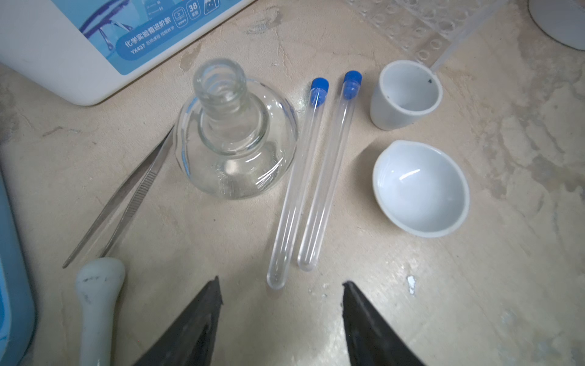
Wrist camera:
[request] what is distance of pixel (414,342) to the camera
A: 48 centimeters
B: 32 centimeters
C: 14 centimeters
D: 21 centimeters
[reply] C
[request] what is distance of pixel (277,23) to the camera
A: 21 centimeters
B: 46 centimeters
C: 10 centimeters
[reply] A
[request] what is distance of pixel (123,278) to the camera
A: 14 centimeters
B: 7 centimeters
[reply] A
[request] what is distance of pixel (480,130) to the camera
A: 29 centimeters
B: 18 centimeters
[reply] B
[request] what is distance of pixel (382,310) to the camera
A: 9 centimeters
B: 14 centimeters
C: 21 centimeters
D: 32 centimeters
[reply] B
[request] what is distance of pixel (313,63) to the camera
A: 41 centimeters
B: 10 centimeters
C: 5 centimeters
D: 20 centimeters
[reply] D
[request] Does pixel (189,26) sit beyond the 8.9 centimeters mark from the camera?
A: Yes
B: No
[reply] A
